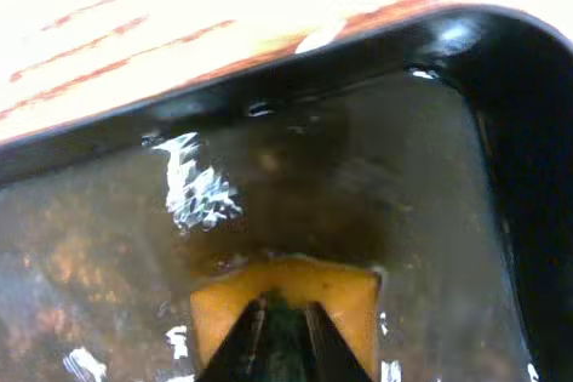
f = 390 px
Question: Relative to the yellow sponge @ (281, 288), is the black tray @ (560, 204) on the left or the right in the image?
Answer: Right.

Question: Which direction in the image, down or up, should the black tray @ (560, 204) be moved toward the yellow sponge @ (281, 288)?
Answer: Down.

